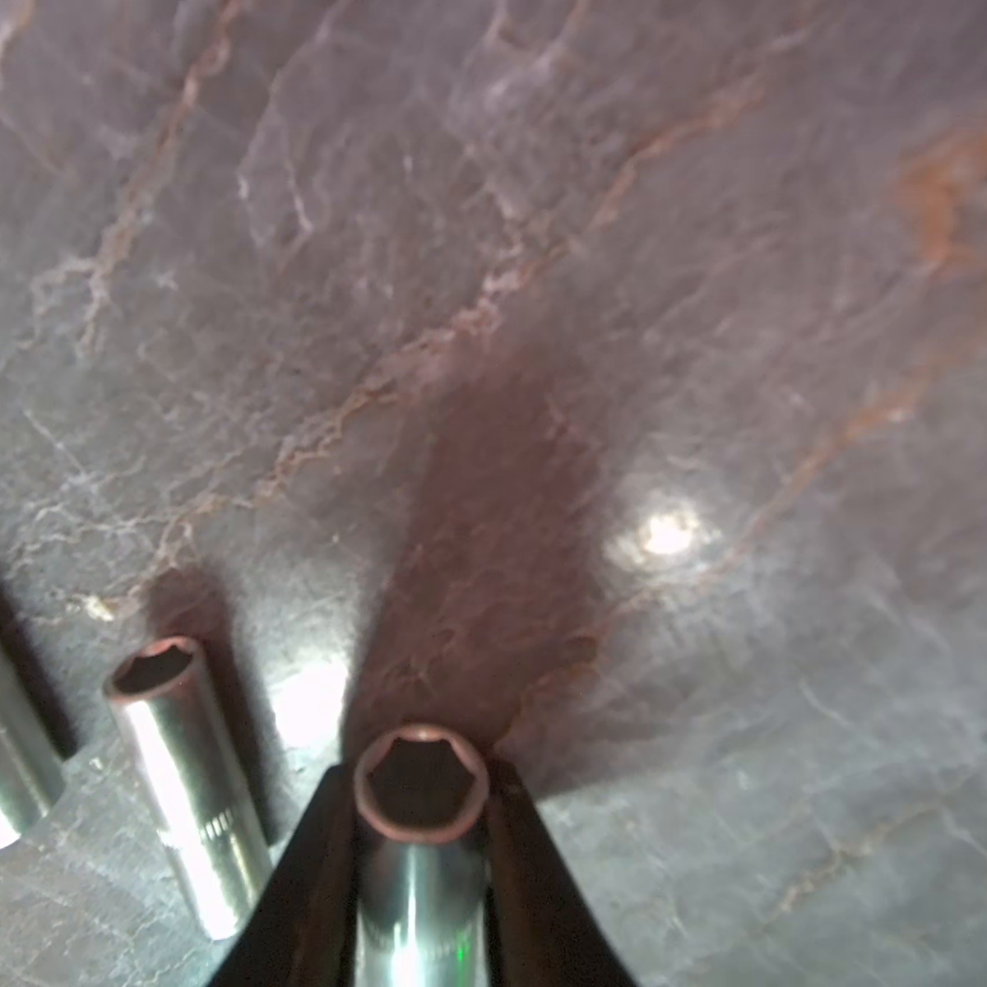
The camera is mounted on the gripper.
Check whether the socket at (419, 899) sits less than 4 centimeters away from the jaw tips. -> yes
